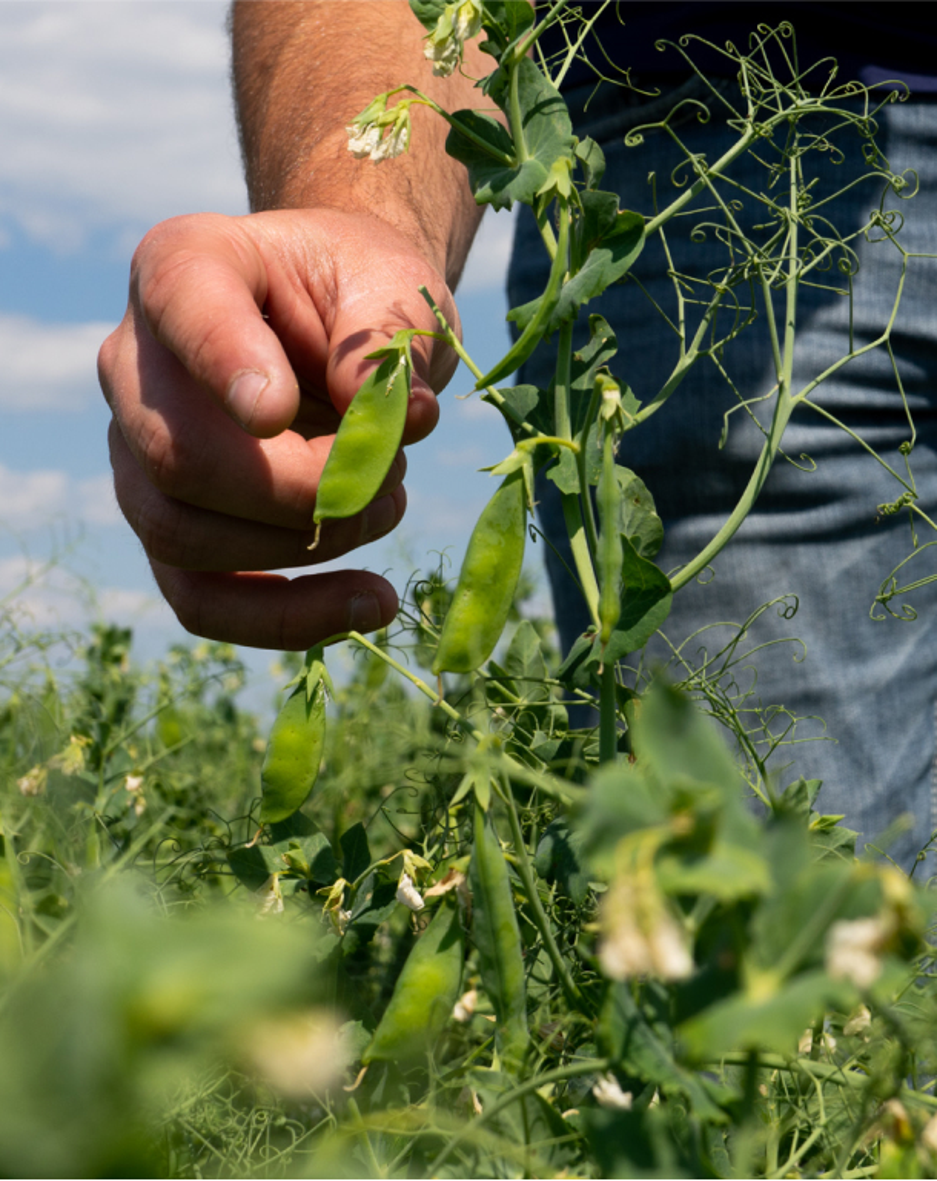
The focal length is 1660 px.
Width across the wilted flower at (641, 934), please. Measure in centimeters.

1.5

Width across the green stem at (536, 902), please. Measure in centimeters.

0.3

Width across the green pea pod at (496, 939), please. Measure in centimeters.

1.2

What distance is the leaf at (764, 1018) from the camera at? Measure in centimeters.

30.5

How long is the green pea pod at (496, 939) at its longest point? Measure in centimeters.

7.2

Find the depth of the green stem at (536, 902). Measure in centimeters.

45.4

